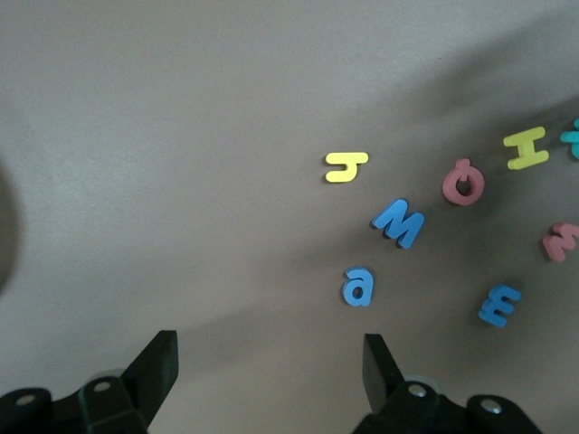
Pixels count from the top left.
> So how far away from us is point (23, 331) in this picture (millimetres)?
around 289mm
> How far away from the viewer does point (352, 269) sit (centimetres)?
around 30.1cm
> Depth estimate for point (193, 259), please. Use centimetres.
around 29.1cm
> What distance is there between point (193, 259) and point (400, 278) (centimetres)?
around 18.0cm
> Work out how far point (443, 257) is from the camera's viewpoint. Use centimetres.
around 31.1cm
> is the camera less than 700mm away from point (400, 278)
yes
